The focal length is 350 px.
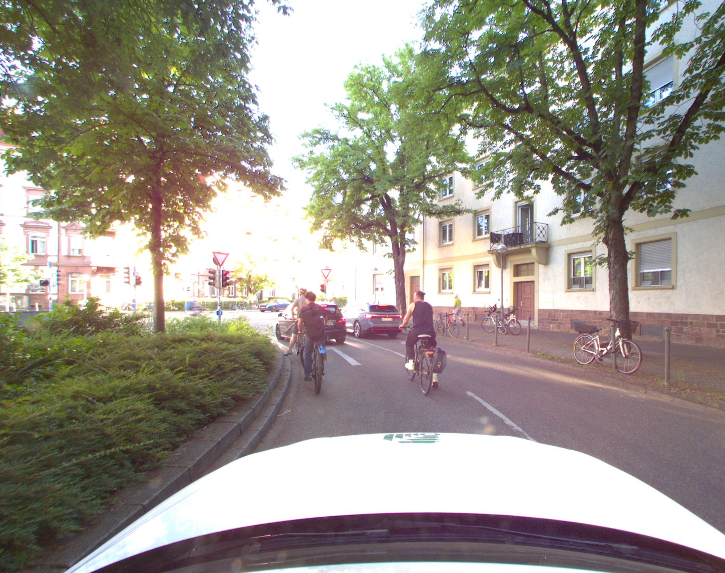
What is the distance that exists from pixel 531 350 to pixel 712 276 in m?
5.63

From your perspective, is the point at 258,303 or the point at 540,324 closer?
the point at 540,324

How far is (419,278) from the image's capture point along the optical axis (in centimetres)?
2611

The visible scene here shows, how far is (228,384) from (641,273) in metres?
13.4

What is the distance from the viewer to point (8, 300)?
3739 centimetres

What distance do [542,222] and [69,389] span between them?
16792 millimetres

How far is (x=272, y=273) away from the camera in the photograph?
54.1 m

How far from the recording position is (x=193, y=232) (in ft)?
36.6

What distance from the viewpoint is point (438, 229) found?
22.6 meters

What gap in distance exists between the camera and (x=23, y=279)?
38.2 m

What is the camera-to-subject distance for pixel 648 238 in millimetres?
10751

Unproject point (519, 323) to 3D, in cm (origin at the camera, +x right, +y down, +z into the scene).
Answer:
(661, 150, 1373)

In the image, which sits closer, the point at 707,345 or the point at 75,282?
the point at 707,345

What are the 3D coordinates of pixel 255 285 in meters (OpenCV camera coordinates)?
(-14.42, 0.00, 50.85)

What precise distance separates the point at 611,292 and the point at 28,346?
11476 mm

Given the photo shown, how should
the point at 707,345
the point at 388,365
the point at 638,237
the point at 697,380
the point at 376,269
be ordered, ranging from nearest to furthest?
the point at 697,380 → the point at 388,365 → the point at 707,345 → the point at 638,237 → the point at 376,269

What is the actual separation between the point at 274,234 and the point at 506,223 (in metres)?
49.1

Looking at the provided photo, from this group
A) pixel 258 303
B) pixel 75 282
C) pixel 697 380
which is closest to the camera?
pixel 697 380

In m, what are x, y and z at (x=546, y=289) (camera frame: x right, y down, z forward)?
(8.60, 0.13, 15.11)

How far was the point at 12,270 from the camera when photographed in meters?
34.1

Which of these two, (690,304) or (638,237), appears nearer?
(690,304)

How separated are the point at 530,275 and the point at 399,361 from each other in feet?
34.6

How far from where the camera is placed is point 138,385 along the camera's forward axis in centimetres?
377
